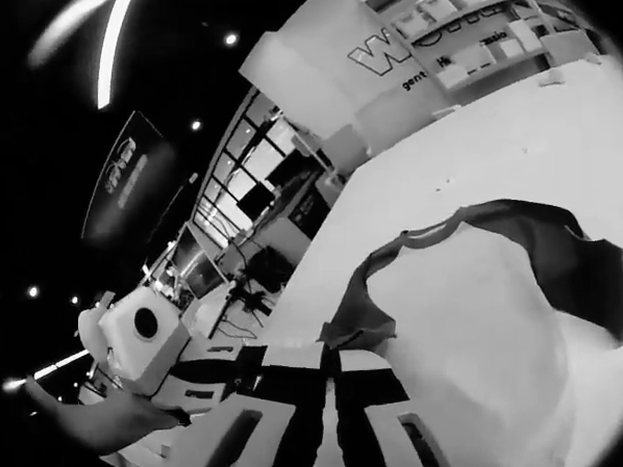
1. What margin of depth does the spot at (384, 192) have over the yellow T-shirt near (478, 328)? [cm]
47.1
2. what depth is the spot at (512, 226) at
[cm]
20.9
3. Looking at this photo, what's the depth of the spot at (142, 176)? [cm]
51.9
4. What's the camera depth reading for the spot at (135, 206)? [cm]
54.1
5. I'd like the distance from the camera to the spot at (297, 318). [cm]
49.1
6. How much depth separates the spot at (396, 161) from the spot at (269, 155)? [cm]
322.0
